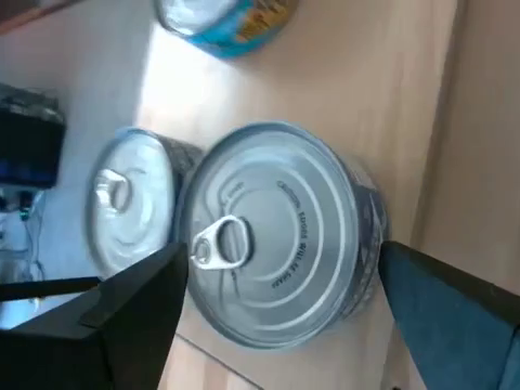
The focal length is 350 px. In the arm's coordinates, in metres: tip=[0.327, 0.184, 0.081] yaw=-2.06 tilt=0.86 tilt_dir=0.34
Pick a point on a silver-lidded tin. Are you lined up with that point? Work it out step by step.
Silver-lidded tin: at (280, 234)
Spot straight below the gripper: (307, 259)
Gap right in the image ≈ -0.011 m
Gap up in the image ≈ 0.010 m
Image right, in the arm's axes = (cos(yaw), sin(yaw)) = (cos(-2.06), sin(-2.06)) = (-0.470, -0.883)
Image up, in the arm's axes = (-sin(yaw), cos(yaw)) = (0.883, -0.470)
Move = gap right × image right + gap up × image up = -0.011 × (-0.470, -0.883) + 0.010 × (0.883, -0.470) = (0.014, 0.005) m
New position = tip + move = (0.327, 0.184) + (0.014, 0.005) = (0.341, 0.189) m
Length of the move = √(0.014² + 0.005²) = 0.015 m
Lined up (within 0.02 m)? 0.015 < 0.02, so yes
